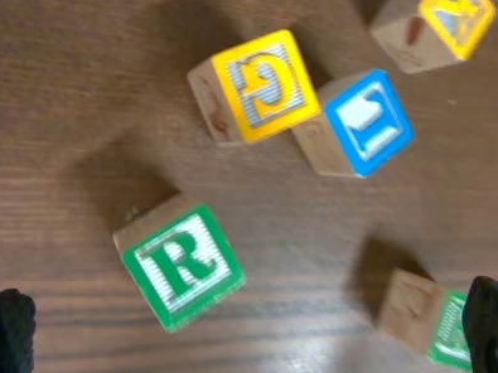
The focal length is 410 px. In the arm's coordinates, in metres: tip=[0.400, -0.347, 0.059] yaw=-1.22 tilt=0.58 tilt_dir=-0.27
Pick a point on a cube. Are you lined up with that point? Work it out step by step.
Cube: pixel (435, 15)
Spot straight below the gripper: (192, 274)
Offset right in the image ≈ 0.097 m
Offset up in the image ≈ 0.094 m
Image right, in the arm's axes = (cos(yaw), sin(yaw)) = (cos(-1.22), sin(-1.22)) = (0.344, -0.939)
Image up, in the arm's axes = (-sin(yaw), cos(yaw)) = (0.939, 0.344)
Move = offset right · image right + offset up · image up = 0.097 · (0.344, -0.939) + 0.094 · (0.939, 0.344) = (0.122, -0.059) m
Target = tip + move = (0.400, -0.347) + (0.122, -0.059) = (0.522, -0.406) m
Length of the move = √(0.122² + (-0.059)²) = 0.136 m
Lined up (within 0.02 m)? 0.136 ≥ 0.02, so no
